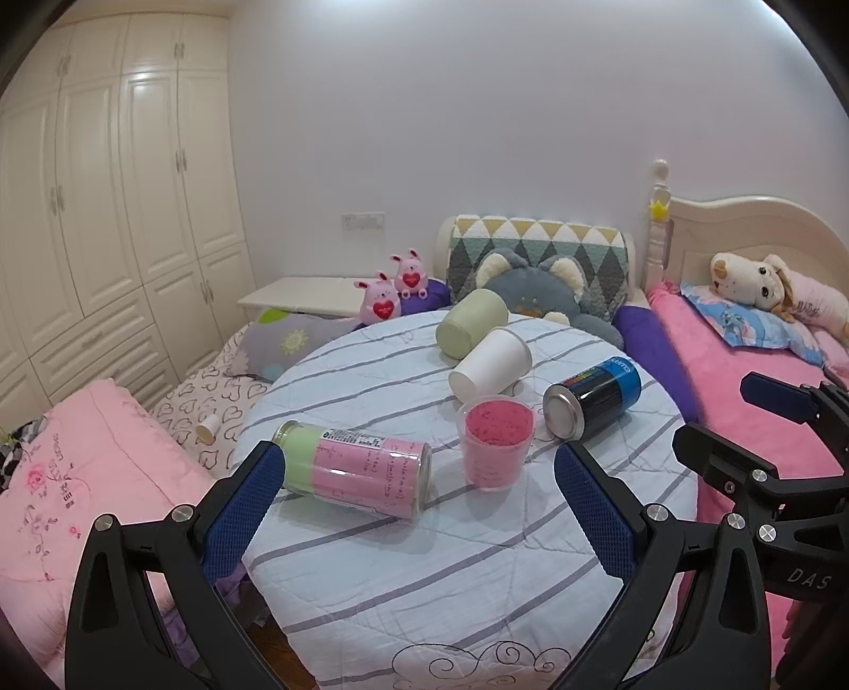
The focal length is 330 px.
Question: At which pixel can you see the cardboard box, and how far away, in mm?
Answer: This image doesn't seem to have a cardboard box in it.

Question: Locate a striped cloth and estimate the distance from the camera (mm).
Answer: 404,574, 206 millimetres

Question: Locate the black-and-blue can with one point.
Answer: 592,397

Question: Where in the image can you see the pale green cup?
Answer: 471,322

